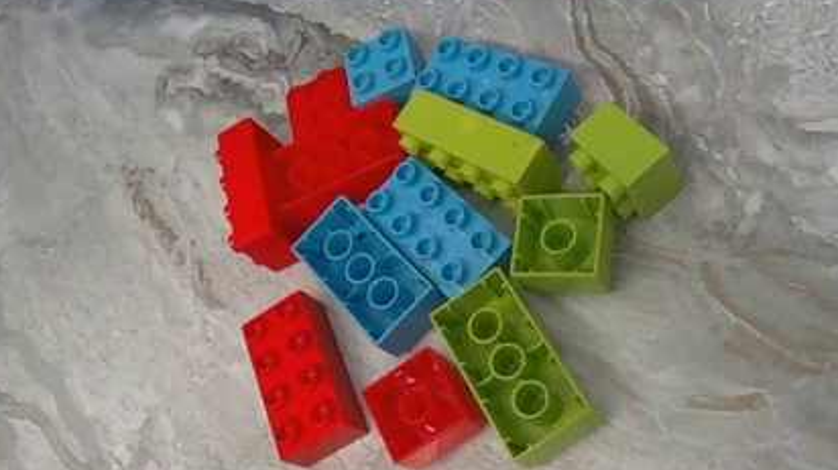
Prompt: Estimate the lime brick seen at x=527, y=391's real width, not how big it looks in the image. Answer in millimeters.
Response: 32 millimeters.

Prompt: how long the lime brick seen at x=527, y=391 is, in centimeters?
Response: 6.6 centimeters.

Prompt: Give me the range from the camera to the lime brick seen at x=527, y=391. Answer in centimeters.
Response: 27.6 centimeters.

